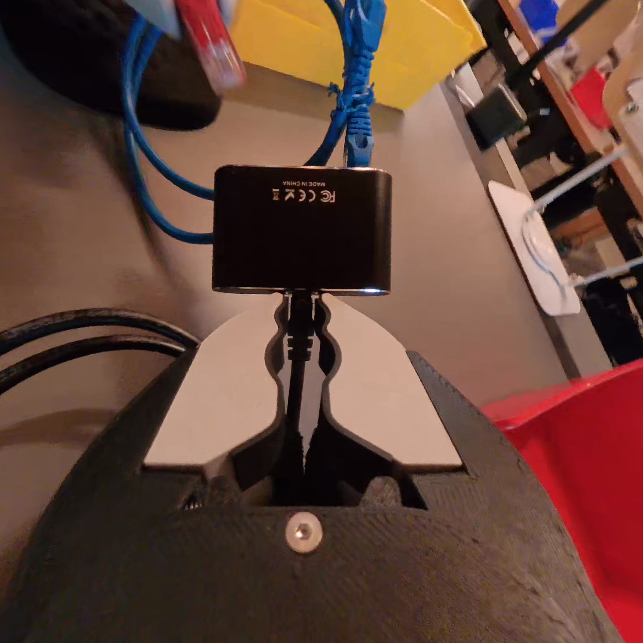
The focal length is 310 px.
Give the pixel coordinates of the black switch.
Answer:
(302,227)

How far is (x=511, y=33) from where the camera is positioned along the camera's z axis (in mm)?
1746

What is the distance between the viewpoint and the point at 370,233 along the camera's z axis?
0.13 m

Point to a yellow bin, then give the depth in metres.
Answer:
[414, 26], 0.293 metres

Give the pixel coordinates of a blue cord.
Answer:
(358, 66)

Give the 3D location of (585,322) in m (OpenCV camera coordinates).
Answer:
(0.434, 0.001, 0.547)

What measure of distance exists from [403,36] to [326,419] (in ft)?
1.25

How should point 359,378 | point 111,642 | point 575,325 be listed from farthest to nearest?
point 575,325 → point 359,378 → point 111,642

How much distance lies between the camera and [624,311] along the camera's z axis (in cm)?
136.0

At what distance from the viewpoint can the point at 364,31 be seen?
124mm

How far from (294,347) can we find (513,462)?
0.276 feet

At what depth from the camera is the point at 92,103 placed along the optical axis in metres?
0.18

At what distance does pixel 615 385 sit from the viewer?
30.5 cm

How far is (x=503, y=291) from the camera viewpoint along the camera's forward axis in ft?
1.35

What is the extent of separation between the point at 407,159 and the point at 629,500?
1.341 feet

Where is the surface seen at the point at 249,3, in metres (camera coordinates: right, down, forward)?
(-0.054, -0.236, 0.225)

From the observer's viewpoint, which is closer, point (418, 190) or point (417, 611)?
point (417, 611)

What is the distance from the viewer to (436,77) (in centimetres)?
37.5

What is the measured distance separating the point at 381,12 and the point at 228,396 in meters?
0.16

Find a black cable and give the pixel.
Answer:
(299, 348)

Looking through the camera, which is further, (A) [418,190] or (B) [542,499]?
(A) [418,190]
